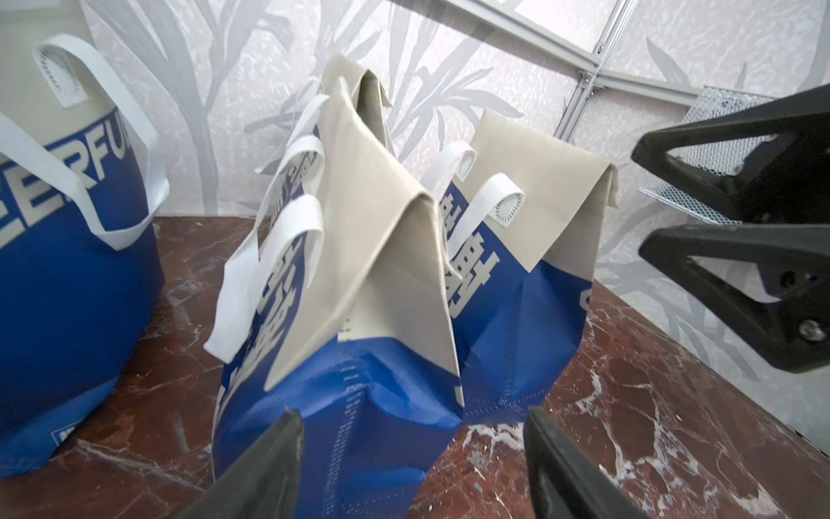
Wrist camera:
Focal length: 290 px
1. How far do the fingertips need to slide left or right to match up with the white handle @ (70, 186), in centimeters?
left: 19.2
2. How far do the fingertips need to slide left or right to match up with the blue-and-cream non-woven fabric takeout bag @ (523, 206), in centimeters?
right: 8.1
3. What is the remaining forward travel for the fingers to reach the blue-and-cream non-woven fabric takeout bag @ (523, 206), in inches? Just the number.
5.7
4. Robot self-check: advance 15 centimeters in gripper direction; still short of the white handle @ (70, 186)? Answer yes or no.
no
